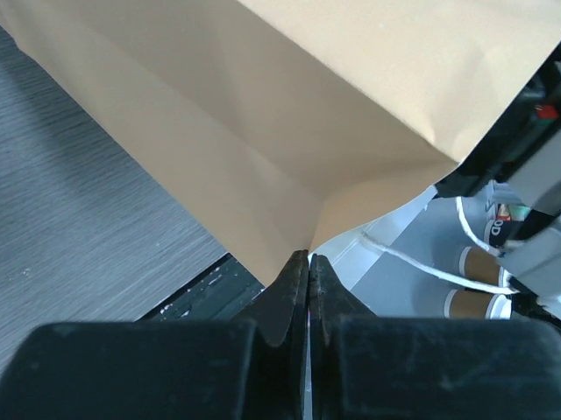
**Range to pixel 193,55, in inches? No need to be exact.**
~5 in.

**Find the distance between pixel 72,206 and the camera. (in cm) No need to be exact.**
~28 cm.

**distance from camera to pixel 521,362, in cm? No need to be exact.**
~3 cm.

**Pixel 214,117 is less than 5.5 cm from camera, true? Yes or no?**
No.

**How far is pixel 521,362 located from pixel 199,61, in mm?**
~116 mm.

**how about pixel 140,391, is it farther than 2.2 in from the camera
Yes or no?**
No.

